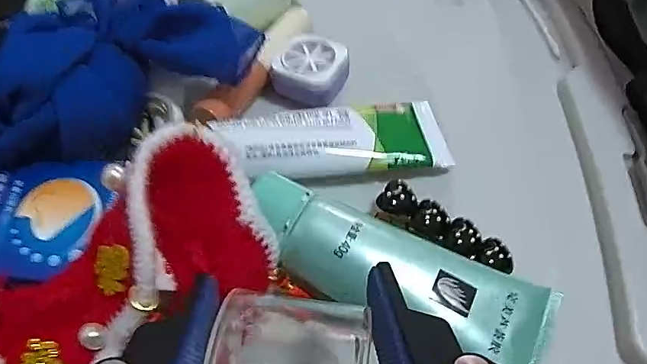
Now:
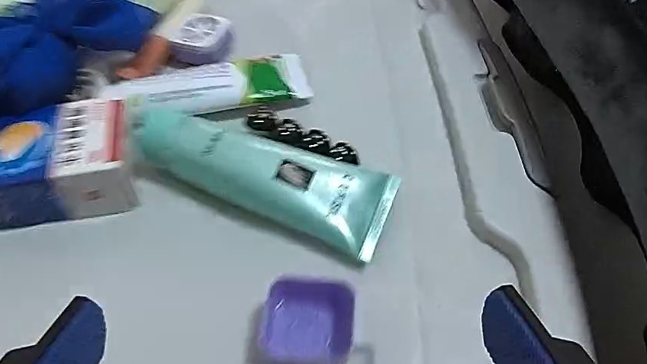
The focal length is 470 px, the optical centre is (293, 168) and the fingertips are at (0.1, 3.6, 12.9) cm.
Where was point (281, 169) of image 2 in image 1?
[437, 284]
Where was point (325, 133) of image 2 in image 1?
[475, 225]
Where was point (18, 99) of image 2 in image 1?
[64, 141]
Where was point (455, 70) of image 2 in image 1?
[604, 147]
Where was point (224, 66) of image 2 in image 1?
[343, 113]
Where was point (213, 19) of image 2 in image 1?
[327, 45]
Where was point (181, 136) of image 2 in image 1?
[303, 225]
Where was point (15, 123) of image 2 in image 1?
[59, 177]
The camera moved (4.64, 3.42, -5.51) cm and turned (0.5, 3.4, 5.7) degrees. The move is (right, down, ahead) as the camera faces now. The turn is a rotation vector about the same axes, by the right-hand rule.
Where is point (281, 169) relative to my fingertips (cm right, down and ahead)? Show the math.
Same point in image 1: (437, 284)
Lens distortion: small
Corrected for the turn = (437, 284) rotated by (-0.5, -3.4, -5.7) degrees = (418, 273)
Disparity in x = 418 - 281 = 137 px
Pixels from centre = 418 - 293 = 125 px
Depth = (focal length * move right - pixels from centre * move ahead) / disparity = (470 * 4.64 - 125 * (-5.51)) / 137 = (2180.8 - (-688.75)) / 137 = 2869.55 / 137 = 20.9 cm
Right of the camera = (x - centre x) * depth / focal length = (281 - 293) * 20.9 / 470 = -0.5 cm
Down from the camera = (y - centre y) * depth / focal length = (169 - 168) * 20.9 / 470 = 0.0 cm
From the fingertips = (right, down, depth) - fingertips = (-0.5, 0.0, 20.9) - (0.1, 3.6, 12.9) = (-0.6, -3.6, 8.0) cm
Between the fingers? no
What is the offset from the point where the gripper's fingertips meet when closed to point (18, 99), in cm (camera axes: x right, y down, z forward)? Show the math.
Same point in image 1: (64, 141)
Lens distortion: too large to triangulate
Estimated depth ~ 20.5 cm
Right of the camera ~ -13.8 cm
Down from the camera ~ -3.5 cm
From the fingertips = (right, down, depth) - fingertips = (-13.8, -3.5, 20.5) - (0.1, 3.6, 12.9) = (-13.9, -7.1, 7.6) cm
Between the fingers? no
